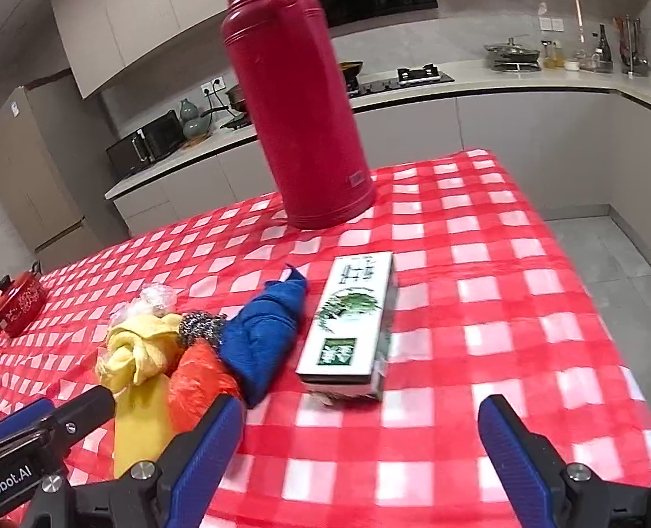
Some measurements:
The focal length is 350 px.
Prompt: Which lies at a shorter distance from the camera: the point at (161,139) or the point at (419,314)?
(a) the point at (161,139) (b) the point at (419,314)
Response: b

Prompt: Give me the range from the camera to the point at (570,257).
(a) 0.97 m (b) 1.43 m (c) 2.12 m (d) 0.65 m
Response: b

Prompt: Please tell me the depth of the point at (578,40) as seen from the camera.
(a) 2.42 m (b) 1.41 m
Response: b

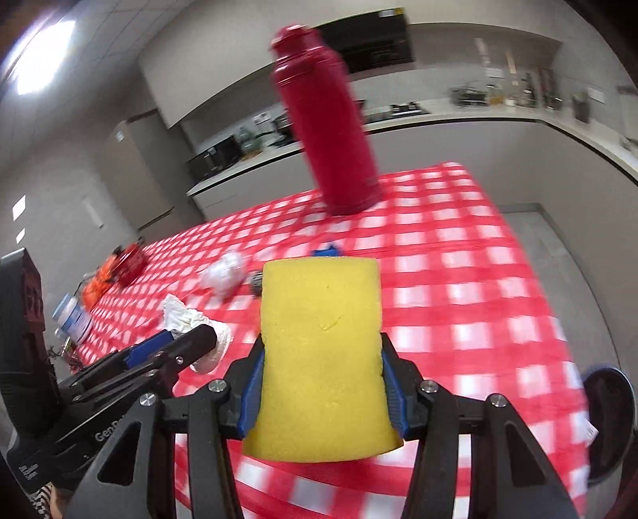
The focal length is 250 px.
Prompt: Which lies at a shorter distance from the camera: the point at (151,211) or the point at (520,248)?
(a) the point at (151,211) (b) the point at (520,248)
Response: b

Prompt: Give me the range from the camera to the point at (492,179).
(a) 1.36 m (b) 0.13 m (c) 0.28 m (d) 0.62 m
Response: a

Prompt: Please tell me the depth of the point at (406,252) as seen from the camera.
(a) 0.32 m (b) 0.65 m
Response: a

